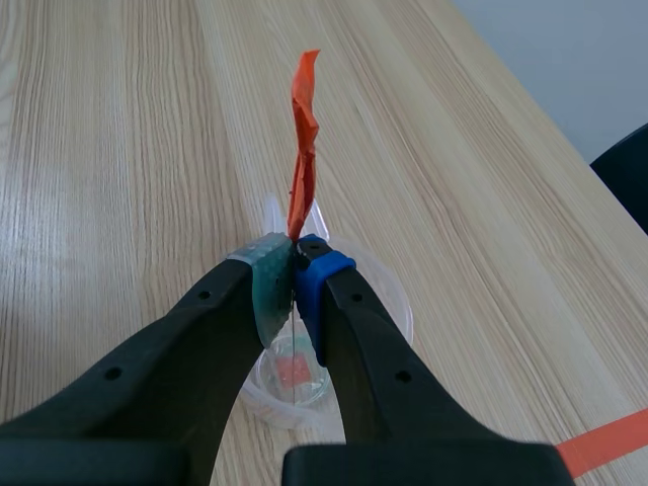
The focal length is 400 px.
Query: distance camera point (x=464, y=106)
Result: 468 millimeters
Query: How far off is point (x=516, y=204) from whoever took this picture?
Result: 393 millimeters
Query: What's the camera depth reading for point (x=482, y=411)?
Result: 269 millimeters
